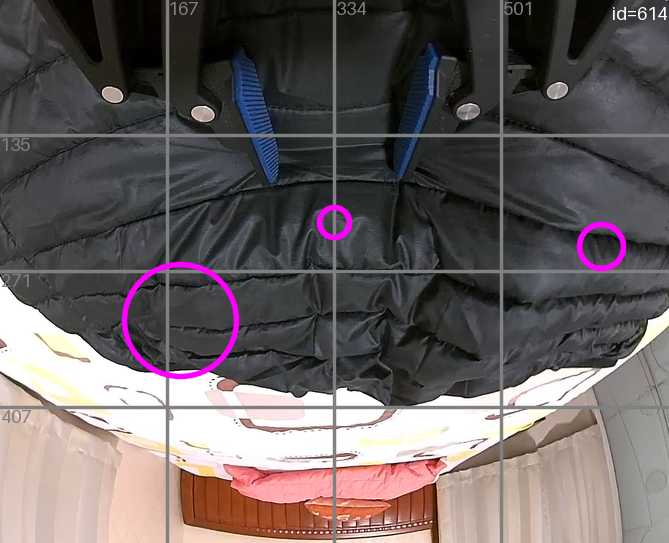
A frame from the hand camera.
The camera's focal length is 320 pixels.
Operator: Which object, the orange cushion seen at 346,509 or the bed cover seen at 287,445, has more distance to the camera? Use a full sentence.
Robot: Looking at the orange cushion seen at 346,509 and the bed cover seen at 287,445, the one further back is the orange cushion.
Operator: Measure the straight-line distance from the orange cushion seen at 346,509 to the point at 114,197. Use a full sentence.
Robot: As the crow flies, the orange cushion seen at 346,509 to the point at 114,197 is 140.6 cm.
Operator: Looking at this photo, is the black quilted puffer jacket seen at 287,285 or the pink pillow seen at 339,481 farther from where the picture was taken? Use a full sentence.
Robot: As for the black quilted puffer jacket seen at 287,285 and the pink pillow seen at 339,481, the farther away is the pink pillow.
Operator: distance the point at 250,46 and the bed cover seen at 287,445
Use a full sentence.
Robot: The direct distance between the point at 250,46 and the bed cover seen at 287,445 works out to 69.2 cm.
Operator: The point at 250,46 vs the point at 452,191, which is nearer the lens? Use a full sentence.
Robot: When the point at 250,46 and the point at 452,191 are compared by distance to the camera, the closer is the point at 250,46.
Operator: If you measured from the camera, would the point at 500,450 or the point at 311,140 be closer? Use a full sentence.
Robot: Measured from the camera, the closer of the point at 500,450 and the point at 311,140 is the point at 311,140.
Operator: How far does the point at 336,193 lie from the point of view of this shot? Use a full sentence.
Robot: The point at 336,193 lies at roughly 11.7 cm from the camera.
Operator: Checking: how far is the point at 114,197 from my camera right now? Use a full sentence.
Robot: From the viewpoint of this photo, the point at 114,197 is 10.6 cm away.
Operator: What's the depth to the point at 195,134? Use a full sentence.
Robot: The z-distance from the camera to the point at 195,134 is 10.1 cm.
